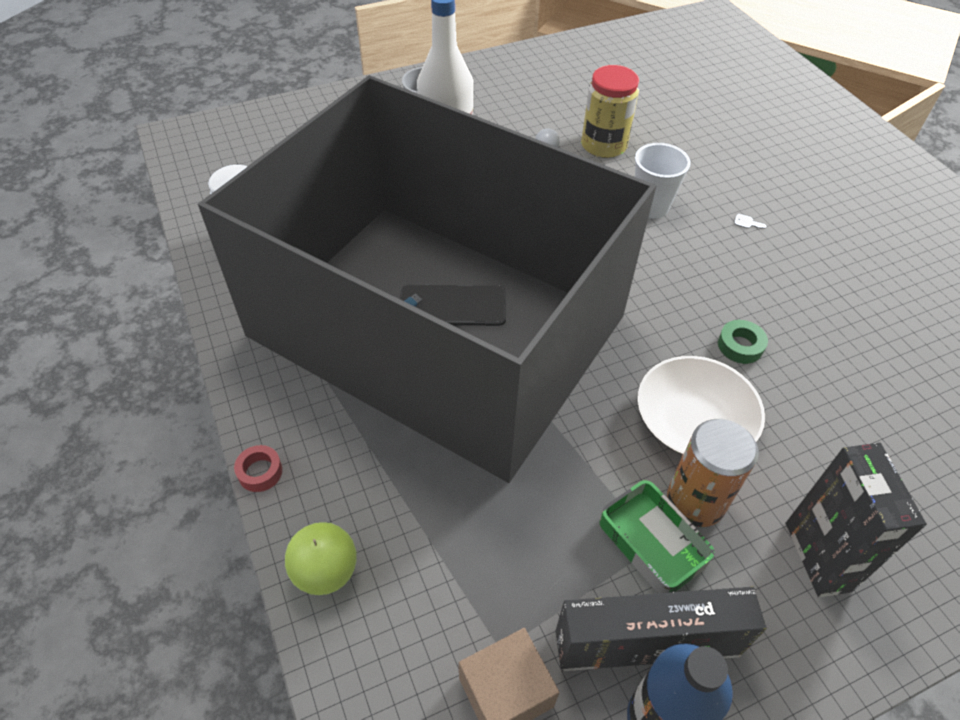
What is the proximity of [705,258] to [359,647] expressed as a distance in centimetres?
70.4

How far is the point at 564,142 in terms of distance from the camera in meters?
1.237

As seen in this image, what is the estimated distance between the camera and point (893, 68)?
1.521 metres

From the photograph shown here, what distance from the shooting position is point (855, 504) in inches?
26.88

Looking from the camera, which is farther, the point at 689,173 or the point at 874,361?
the point at 689,173

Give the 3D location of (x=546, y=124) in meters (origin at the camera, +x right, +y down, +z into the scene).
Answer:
(0.113, -0.400, 1.267)

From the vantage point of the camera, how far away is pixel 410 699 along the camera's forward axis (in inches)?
27.59

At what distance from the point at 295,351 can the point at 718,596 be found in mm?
552

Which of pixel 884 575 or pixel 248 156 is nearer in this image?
pixel 884 575

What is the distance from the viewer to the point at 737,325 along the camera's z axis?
0.969 meters

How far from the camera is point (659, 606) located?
2.207 feet

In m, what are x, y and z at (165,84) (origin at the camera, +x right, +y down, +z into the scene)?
(-1.138, -0.996, 2.696)

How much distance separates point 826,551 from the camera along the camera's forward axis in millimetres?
740

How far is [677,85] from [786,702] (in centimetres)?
104.3

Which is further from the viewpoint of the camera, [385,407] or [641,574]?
[385,407]

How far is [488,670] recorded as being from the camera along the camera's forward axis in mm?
666

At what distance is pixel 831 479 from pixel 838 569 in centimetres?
8.9

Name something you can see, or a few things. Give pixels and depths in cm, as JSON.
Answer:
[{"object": "box", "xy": [853, 520], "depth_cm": 68.9}, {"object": "jar", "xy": [610, 111], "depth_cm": 113.9}]
